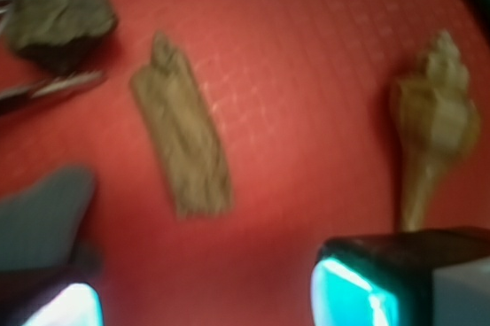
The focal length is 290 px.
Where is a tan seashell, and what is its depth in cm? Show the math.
Location: (436, 118)
Edges: (399, 133), (479, 127)
Apparent size = √((479 − 399)² + (133 − 127)²) = 80 px
Physical size ≈ 2.7 cm
Distance = focal length × physical size / apparent size = 290 × 2.7 / 80 = 9.8 cm
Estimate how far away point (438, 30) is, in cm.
11.7
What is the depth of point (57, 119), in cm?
10.7
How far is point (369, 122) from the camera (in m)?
0.116
